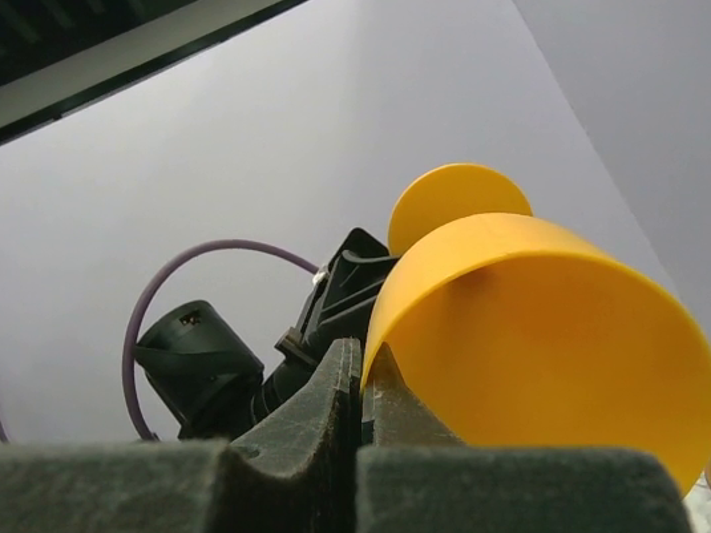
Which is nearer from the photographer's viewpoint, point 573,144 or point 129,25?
point 573,144

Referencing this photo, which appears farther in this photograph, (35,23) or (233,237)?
(35,23)

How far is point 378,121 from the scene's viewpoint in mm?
856

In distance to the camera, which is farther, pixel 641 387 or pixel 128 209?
pixel 128 209

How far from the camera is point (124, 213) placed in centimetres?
81.3

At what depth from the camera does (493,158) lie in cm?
86.6

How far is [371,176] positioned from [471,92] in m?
0.224

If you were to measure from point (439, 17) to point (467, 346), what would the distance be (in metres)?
0.832

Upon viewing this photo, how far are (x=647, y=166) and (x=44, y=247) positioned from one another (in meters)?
0.930

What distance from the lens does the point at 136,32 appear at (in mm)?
2387

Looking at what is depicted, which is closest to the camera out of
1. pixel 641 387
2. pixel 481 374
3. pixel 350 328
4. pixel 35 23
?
pixel 641 387

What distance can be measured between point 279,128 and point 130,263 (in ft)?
1.018

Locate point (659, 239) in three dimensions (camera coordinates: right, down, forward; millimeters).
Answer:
(516, -45, 851)

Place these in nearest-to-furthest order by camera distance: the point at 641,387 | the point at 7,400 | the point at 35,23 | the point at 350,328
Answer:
1. the point at 641,387
2. the point at 350,328
3. the point at 7,400
4. the point at 35,23

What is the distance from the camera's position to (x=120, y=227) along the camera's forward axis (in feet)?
2.661

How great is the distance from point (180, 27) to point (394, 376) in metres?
2.652

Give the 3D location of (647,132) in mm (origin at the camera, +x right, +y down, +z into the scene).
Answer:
(436, -201, 755)

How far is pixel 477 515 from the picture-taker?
0.029 meters

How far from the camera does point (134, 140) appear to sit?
82.3 centimetres

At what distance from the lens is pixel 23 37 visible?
2350 millimetres

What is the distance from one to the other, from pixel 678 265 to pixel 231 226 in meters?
0.734

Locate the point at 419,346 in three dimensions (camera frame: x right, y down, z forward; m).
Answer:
(0.021, 0.026, 0.171)

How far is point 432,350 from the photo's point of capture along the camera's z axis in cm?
17.4
